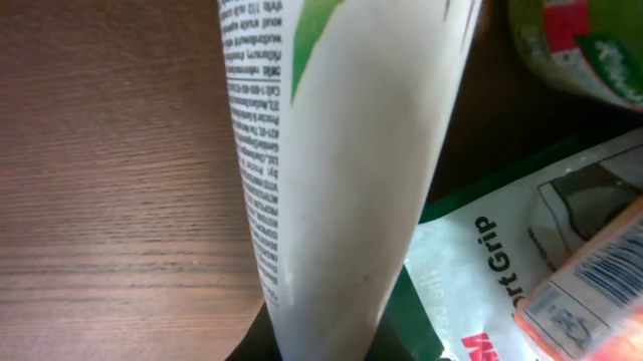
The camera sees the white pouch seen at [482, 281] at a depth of 9.8 centimeters.
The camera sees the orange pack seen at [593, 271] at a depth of 8.0 centimeters.
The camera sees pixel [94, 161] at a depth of 13.9 centimeters.
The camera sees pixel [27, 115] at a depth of 13.2 centimeters.
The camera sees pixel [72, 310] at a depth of 17.6 centimeters.
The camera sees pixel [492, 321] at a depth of 9.8 centimeters.
